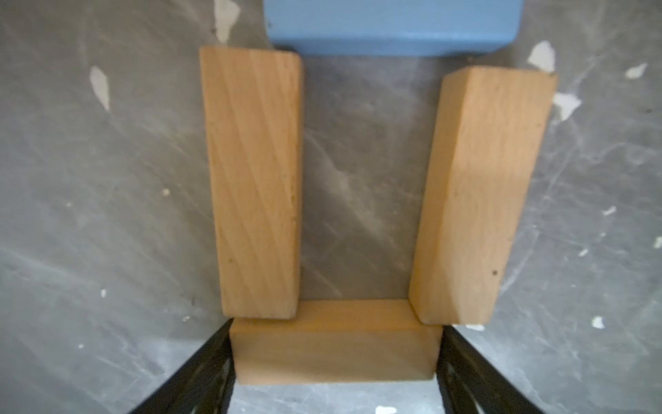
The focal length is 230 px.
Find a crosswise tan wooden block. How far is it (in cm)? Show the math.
Pixel: (345, 341)
Edges: (231, 344), (440, 338)
Size in pixels = √((440 - 231)² + (344 - 338)²) = 209 px
True size ≈ 7.3 cm
Distance from the camera = focal length · true size / size in pixels = 230 · 7.3 / 209 = 8.0 cm
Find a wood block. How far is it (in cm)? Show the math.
Pixel: (495, 102)
Edges: (459, 323), (501, 68)
Size in pixels = √((501 - 459)² + (323 - 68)²) = 258 px
True size ≈ 7.5 cm
Distance from the camera = focal length · true size / size in pixels = 230 · 7.5 / 258 = 6.7 cm
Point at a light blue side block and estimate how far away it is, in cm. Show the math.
Pixel: (378, 28)
Edges: (267, 28), (518, 28)
Size in pixels = 518 - 267 = 251 px
True size ≈ 6.2 cm
Distance from the camera = focal length · true size / size in pixels = 230 · 6.2 / 251 = 5.7 cm
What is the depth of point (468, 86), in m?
0.061
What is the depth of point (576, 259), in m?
0.093
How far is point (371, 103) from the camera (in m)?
0.075
